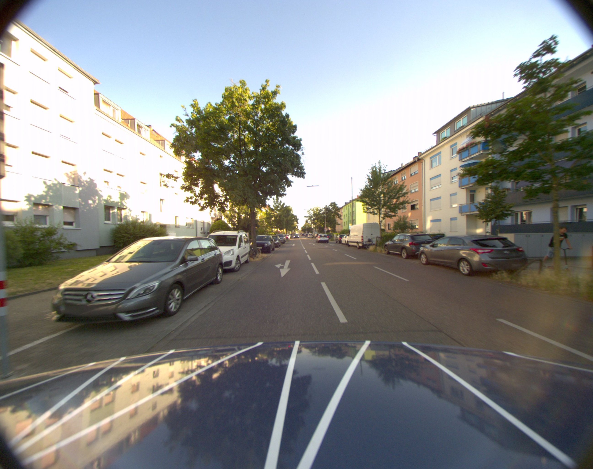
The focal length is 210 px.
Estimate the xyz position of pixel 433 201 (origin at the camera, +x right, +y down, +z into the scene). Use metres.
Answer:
(18.35, -4.71, 28.10)

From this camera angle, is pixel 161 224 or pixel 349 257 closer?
pixel 349 257

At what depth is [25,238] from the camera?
926cm

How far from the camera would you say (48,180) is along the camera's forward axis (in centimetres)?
1191

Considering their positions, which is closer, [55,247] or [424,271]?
[424,271]

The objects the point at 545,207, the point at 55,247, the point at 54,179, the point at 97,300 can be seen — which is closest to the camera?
the point at 97,300

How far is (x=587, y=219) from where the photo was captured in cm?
1391

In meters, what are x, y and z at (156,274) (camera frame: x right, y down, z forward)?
(-2.74, 0.73, 4.05)

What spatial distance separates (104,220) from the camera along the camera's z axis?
15.7 metres

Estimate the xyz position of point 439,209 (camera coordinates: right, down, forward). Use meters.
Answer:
(18.29, -3.46, 26.88)

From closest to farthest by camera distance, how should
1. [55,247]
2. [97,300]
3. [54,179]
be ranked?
[97,300], [55,247], [54,179]

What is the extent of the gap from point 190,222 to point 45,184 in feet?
54.0

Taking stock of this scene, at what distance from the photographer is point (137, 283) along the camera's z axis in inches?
146

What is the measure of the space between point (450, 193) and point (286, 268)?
24752 mm

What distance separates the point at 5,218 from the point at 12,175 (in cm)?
236

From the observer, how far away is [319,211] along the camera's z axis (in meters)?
67.6

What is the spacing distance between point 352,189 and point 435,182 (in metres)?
11.2

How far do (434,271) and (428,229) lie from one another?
23766 mm

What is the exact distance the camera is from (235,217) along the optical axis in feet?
121

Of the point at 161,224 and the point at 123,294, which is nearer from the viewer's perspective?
the point at 123,294

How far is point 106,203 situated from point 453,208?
33.9 meters

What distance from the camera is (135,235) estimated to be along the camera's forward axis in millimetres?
15447

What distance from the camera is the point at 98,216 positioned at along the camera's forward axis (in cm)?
1511
